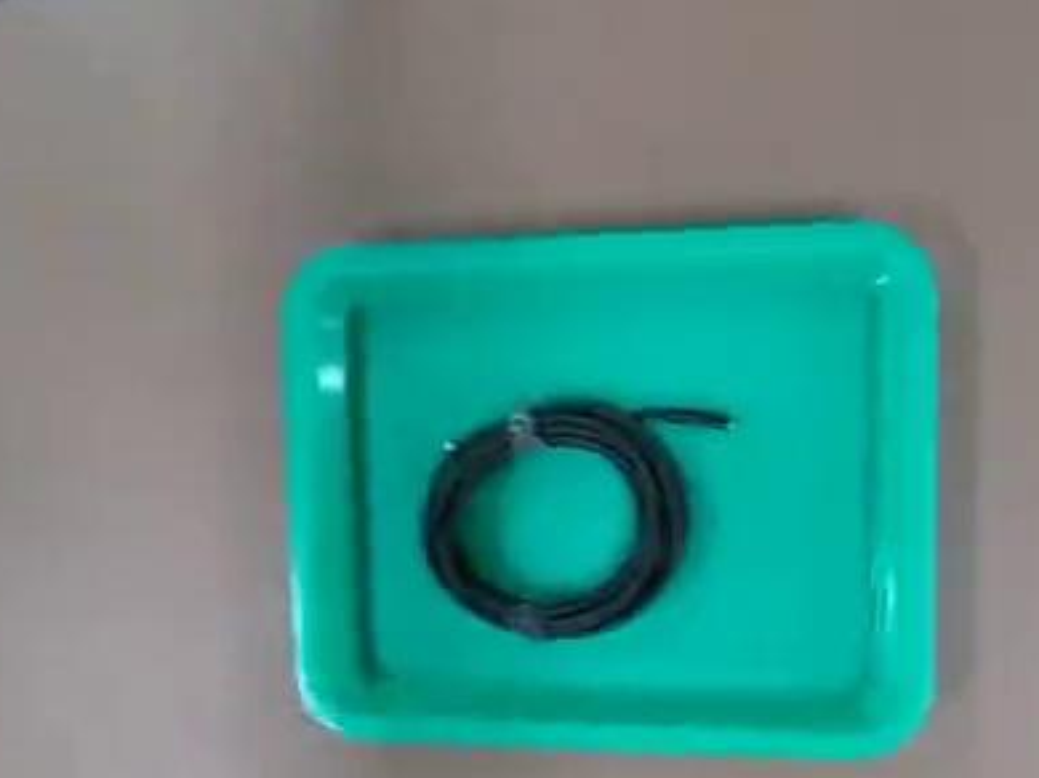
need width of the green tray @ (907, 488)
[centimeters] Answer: Just about 34.0 cm.
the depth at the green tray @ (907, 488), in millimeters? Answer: About 509 mm.
